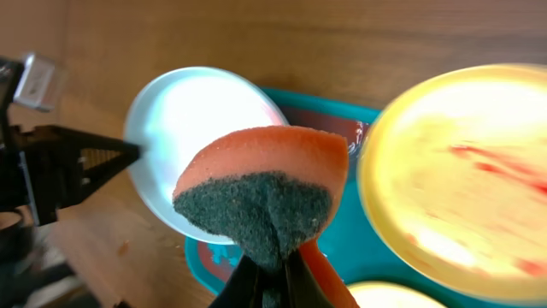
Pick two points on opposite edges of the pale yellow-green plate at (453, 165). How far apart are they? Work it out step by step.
Physical size: about 18.4 cm
Edge pixels: (452, 73), (452, 287)
Size in pixels = 287 - 73 = 214 px
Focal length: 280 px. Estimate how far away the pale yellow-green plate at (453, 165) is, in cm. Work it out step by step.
Depth = focal length * physical size / size in pixels = 280 * 18.4 / 214 = 24.1 cm
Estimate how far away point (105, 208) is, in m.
0.61
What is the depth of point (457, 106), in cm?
23.2
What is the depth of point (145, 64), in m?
0.51
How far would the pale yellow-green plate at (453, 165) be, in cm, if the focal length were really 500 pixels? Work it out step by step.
Depth = focal length * physical size / size in pixels = 500 * 18.4 / 214 = 43.0 cm
